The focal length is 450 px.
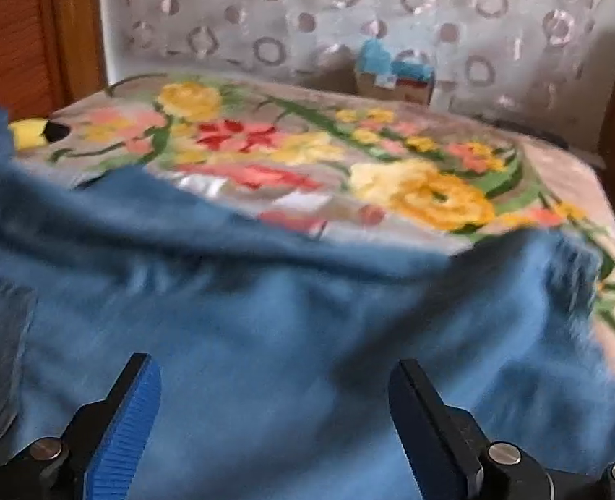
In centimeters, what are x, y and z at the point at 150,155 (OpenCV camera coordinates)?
(-35.5, -21.5, 95.6)

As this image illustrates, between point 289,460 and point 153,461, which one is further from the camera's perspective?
point 289,460

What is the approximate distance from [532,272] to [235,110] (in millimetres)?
1069

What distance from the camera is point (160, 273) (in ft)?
0.791

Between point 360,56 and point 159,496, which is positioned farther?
point 360,56

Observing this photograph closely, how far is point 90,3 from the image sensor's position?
1738mm

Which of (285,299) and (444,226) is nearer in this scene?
(285,299)

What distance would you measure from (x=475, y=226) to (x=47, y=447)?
85.6cm

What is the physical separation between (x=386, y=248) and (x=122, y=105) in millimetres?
1053

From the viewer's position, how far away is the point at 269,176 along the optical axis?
2.953 ft

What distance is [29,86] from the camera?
1011 millimetres

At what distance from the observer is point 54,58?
1.075 metres

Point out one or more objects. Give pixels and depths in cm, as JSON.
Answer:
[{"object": "jeans", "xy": [257, 417], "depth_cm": 19.4}]

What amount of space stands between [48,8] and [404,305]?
4.224ft

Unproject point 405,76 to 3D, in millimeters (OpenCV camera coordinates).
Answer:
(400, -693, 1671)

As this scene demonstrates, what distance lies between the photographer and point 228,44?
1.878 m

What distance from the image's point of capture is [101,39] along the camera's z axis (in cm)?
190.6

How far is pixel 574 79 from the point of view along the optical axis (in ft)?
5.150
